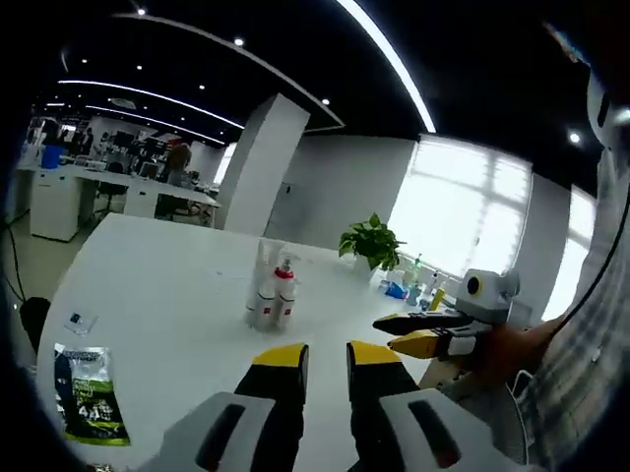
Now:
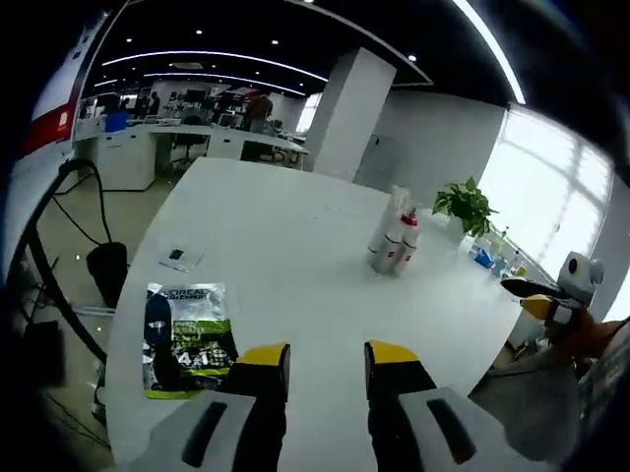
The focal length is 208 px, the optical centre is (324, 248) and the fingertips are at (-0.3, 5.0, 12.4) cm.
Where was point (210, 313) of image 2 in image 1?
[98, 374]
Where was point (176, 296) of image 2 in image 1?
[74, 357]
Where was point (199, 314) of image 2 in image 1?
[91, 374]
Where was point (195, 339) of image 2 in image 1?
[89, 396]
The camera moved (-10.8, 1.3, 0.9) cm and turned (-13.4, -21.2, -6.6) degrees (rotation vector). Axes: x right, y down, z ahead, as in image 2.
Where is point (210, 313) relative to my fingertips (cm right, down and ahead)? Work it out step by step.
Same point in image 1: (98, 374)
Lens distortion: too large to triangulate
Estimated depth ≈ 22.6 cm
Right of the camera ≈ -14.5 cm
Down from the camera ≈ 8.3 cm
Offset = (right, down, depth) - fingertips = (-14.5, 8.3, 22.6) - (-0.3, 5.0, 12.4) = (-14.2, 3.3, 10.2) cm
Would the fingertips close on that exact spot? no
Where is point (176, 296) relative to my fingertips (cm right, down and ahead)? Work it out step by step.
Same point in image 1: (74, 357)
Lens distortion: too large to triangulate
Estimated depth ≈ 22.2 cm
Right of the camera ≈ -19.8 cm
Down from the camera ≈ 6.5 cm
Offset = (right, down, depth) - fingertips = (-19.8, 6.5, 22.2) - (-0.3, 5.0, 12.4) = (-19.5, 1.5, 9.8) cm
Would the fingertips close on that exact spot? no
